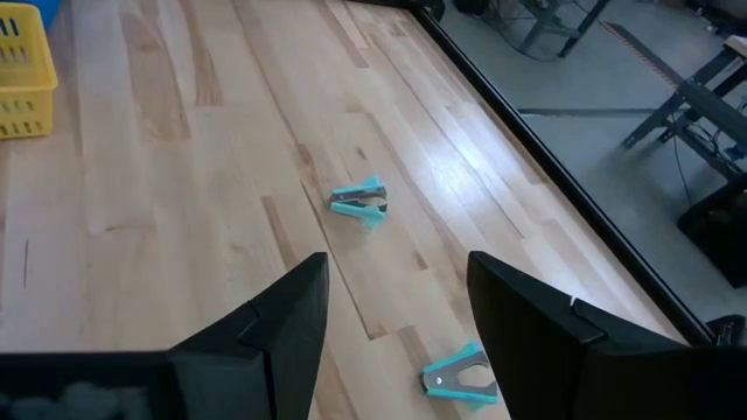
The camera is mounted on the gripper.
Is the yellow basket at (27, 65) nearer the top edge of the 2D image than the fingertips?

Yes.

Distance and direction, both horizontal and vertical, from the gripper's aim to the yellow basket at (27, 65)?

About 323 mm left and 57 mm up.

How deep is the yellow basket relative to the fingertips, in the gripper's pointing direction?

Around 269 mm to go.

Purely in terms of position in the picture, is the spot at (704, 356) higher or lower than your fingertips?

The spot at (704, 356) is lower in the picture.

